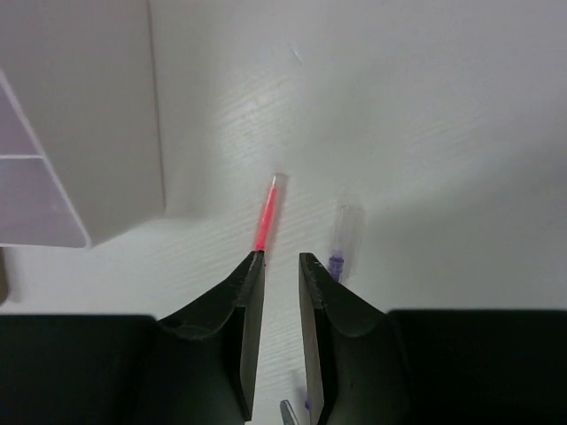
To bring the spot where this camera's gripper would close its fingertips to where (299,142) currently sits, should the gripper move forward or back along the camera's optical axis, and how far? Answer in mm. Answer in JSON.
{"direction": "forward", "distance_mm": 67}

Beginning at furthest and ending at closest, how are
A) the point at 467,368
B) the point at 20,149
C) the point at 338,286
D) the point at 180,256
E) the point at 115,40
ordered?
1. the point at 180,256
2. the point at 115,40
3. the point at 20,149
4. the point at 338,286
5. the point at 467,368

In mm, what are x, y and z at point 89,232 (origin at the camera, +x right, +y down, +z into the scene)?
(-93, 10, 169)

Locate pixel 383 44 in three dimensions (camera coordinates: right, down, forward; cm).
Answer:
(5.8, -9.4, 19.6)

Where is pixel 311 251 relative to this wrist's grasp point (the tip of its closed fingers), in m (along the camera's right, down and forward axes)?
(0.020, 0.005, 0.078)

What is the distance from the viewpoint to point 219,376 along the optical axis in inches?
2.47

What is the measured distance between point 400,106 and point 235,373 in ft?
0.568

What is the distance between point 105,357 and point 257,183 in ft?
0.650

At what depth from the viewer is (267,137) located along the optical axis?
0.220 meters

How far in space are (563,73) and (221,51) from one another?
7.47 inches

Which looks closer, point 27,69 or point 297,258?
point 27,69

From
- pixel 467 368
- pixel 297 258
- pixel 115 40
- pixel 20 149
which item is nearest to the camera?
pixel 467 368

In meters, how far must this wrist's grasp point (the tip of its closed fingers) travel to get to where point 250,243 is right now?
0.089

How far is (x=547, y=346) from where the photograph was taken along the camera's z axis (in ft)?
0.103

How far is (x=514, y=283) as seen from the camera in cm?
20.2

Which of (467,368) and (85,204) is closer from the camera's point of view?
(467,368)

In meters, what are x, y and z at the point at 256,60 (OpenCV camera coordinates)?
(-0.015, -0.093, 0.214)

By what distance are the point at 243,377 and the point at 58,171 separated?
117 millimetres

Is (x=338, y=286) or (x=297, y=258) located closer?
(x=338, y=286)

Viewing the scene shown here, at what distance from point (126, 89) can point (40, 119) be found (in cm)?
6.3

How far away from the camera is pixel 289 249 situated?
23.0 centimetres

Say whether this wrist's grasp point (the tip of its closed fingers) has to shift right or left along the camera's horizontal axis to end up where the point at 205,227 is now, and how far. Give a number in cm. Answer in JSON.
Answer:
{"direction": "left", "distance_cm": 5.2}

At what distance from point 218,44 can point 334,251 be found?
0.490 feet

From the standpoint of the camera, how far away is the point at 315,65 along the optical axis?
8.12 inches

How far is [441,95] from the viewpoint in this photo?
7.61 inches

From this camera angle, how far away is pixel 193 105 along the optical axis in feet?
0.749

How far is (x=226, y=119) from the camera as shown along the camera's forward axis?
22.5 cm
